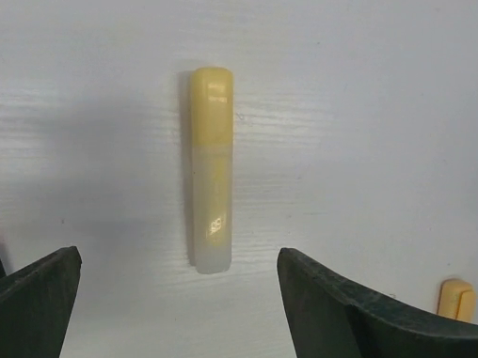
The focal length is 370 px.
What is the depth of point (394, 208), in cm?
26.7
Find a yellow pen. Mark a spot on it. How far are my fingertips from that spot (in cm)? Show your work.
Where the fingertips would meet: at (178, 254), depth ≈ 14.9 cm
Yellow pen: at (212, 84), depth ≈ 19.3 cm
Ahead = object depth - fingertip depth = 19.3 - 14.9 = 4.4 cm
Right of the fingertips ≈ 1.6 cm
Down from the fingertips ≈ -8.5 cm
Total distance = √(ahead² + right² + down²) = √(4.4² + 1.6² + (-8.5)²) = 9.7 cm
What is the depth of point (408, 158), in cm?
26.2
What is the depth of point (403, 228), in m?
0.274
